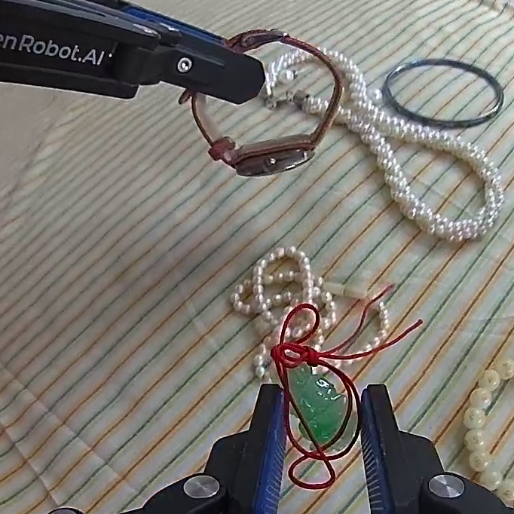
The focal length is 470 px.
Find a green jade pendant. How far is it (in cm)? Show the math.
Position in the image: (317, 398)
Opposite edges: (304, 365), (334, 436)
Size in pixels = √((334 − 304)² + (436 − 365)²) = 77 px
Real size ≈ 2.1 cm
Depth = focal length × real size / size in pixels = 470 × 2.1 / 77 = 12.8 cm
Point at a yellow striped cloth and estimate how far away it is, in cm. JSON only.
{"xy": [70, 350], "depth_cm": 18.3}
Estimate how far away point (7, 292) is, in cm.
20.3
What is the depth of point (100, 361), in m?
0.179
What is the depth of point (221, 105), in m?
0.256
